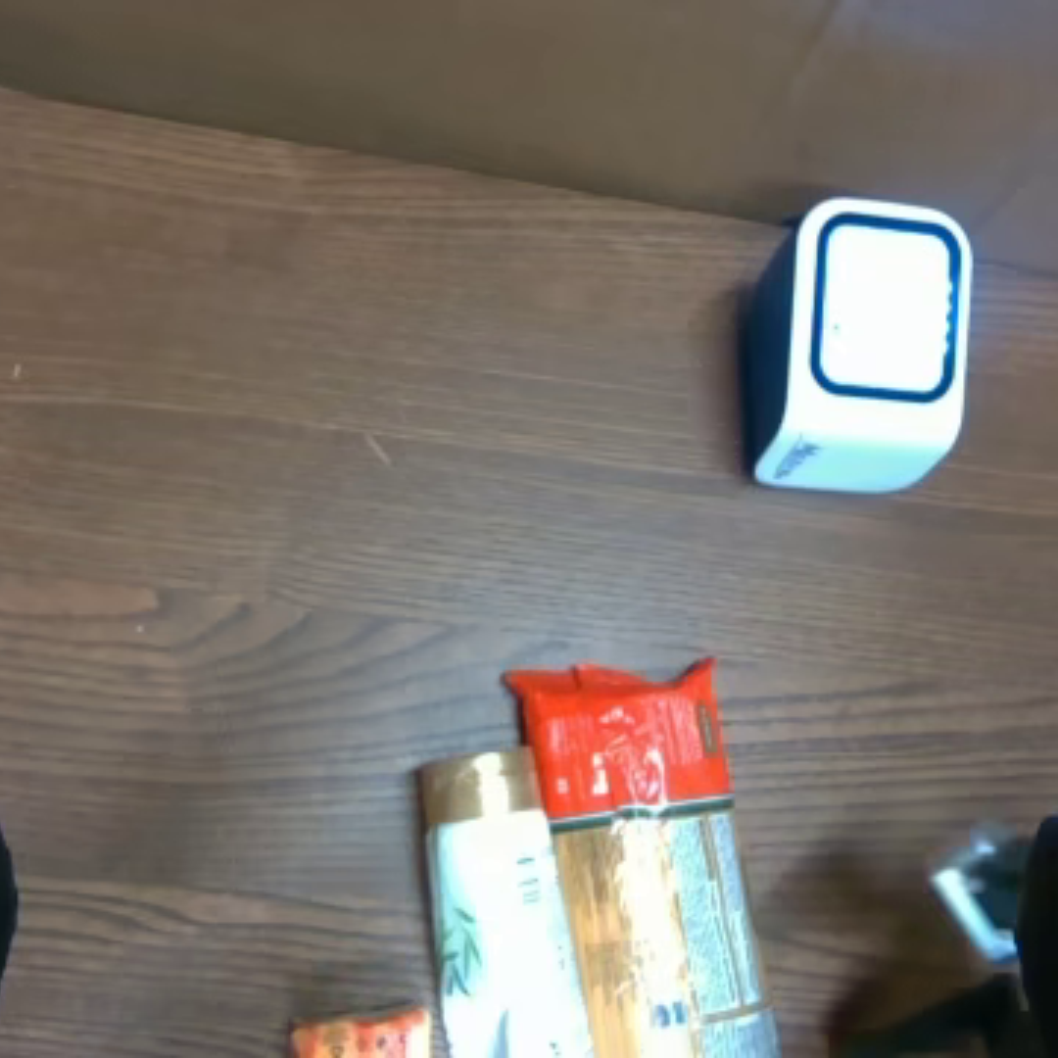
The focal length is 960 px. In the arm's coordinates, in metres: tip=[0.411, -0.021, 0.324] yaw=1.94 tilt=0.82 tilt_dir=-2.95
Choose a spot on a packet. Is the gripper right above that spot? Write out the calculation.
Packet: at (645, 856)
Going straight down, the gripper lands at: (360, 873)
Error right in the picture ≈ 0.113 m
Error up in the picture ≈ 0.008 m
Picture right, in the arm's axes = (cos(yaw), sin(yaw)) = (cos(1.94), sin(1.94)) = (-0.361, 0.933)
Picture up, in the arm's axes = (-sin(yaw), cos(yaw)) = (-0.933, -0.361)
Move = error right × picture right + error up × picture up = 0.113 × (-0.361, 0.933) + 0.008 × (-0.933, -0.361) = (-0.048, 0.103) m
Goal = tip + move = (0.411, -0.021) + (-0.048, 0.103) = (0.363, 0.082) m
Distance to move = √((-0.048)² + 0.103²) = 0.114 m
Lined up (within 0.02 m)? 0.114 ≥ 0.02, so no
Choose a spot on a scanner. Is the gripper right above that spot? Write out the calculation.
Scanner: at (868, 342)
Going straight down, the gripper lands at: (360, 873)
Error right in the picture ≈ 0.219 m
Error up in the picture ≈ 0.235 m
Picture right, in the arm's axes = (cos(yaw), sin(yaw)) = (cos(1.94), sin(1.94)) = (-0.361, 0.933)
Picture up, in the arm's axes = (-sin(yaw), cos(yaw)) = (-0.933, -0.361)
Move = error right × picture right + error up × picture up = 0.219 × (-0.361, 0.933) + 0.235 × (-0.933, -0.361) = (-0.298, 0.119) m
Goal = tip + move = (0.411, -0.021) + (-0.298, 0.119) = (0.113, 0.098) m
Distance to move = √((-0.298)² + 0.119²) = 0.321 m
Lined up (within 0.02 m)? 0.321 ≥ 0.02, so no
